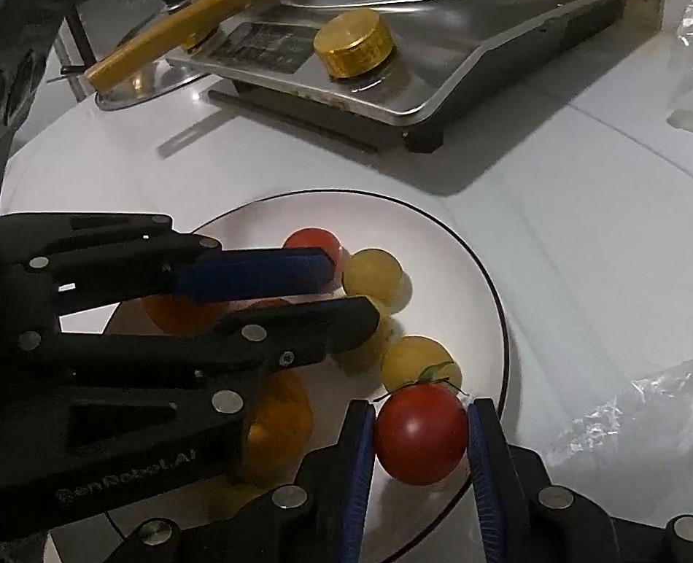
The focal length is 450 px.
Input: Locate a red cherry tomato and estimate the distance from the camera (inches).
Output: column 421, row 434, 4.2 in
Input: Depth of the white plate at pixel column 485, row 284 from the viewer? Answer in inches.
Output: 6.1
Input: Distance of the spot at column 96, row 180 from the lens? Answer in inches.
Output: 14.8
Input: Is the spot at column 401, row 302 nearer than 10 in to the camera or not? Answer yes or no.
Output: Yes
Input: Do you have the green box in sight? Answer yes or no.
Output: No
